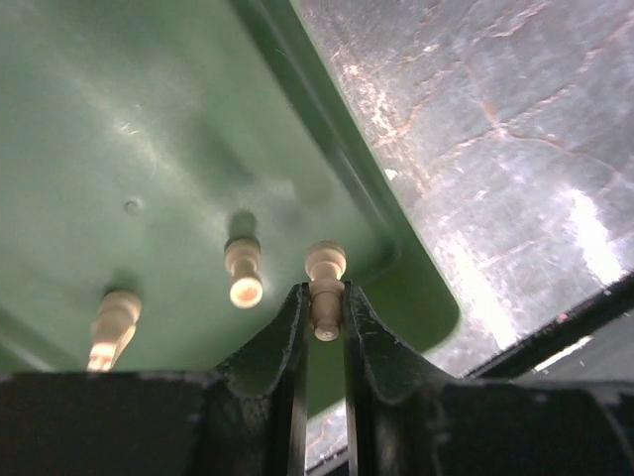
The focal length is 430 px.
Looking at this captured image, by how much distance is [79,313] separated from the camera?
19.7 centimetres

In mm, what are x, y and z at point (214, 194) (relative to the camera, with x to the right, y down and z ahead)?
(-43, -18, 182)

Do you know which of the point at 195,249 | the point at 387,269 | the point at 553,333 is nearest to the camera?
the point at 195,249

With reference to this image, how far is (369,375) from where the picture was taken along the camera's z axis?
0.237 ft

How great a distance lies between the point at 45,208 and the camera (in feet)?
0.565

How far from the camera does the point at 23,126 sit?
0.515 feet

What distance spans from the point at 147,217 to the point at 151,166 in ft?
0.075

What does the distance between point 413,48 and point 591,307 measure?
0.216 meters

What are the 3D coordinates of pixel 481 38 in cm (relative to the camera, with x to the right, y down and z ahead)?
(6.8, -8.3, 17.4)

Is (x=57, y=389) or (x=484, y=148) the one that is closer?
(x=57, y=389)

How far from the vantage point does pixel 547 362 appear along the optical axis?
0.280 meters

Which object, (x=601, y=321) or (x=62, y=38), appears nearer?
(x=62, y=38)

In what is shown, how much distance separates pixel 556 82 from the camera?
0.620 feet

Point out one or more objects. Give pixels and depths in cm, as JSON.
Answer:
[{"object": "cream pawn", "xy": [326, 268], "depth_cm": 15.8}]

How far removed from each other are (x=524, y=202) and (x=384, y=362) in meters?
0.172

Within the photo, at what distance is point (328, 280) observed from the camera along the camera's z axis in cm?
14.7

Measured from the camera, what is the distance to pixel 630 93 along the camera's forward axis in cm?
19.9

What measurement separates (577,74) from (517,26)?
40 mm
